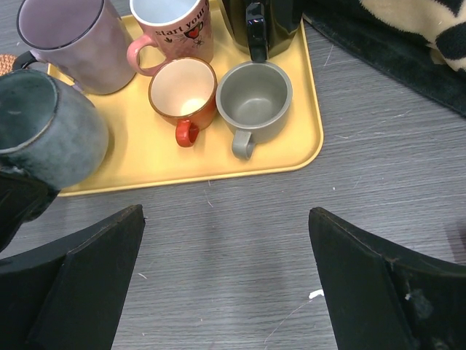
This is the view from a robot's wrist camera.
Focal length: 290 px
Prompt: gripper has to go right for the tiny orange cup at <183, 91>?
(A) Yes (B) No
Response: B

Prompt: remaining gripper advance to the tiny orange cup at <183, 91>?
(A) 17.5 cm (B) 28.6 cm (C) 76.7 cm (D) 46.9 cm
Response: A

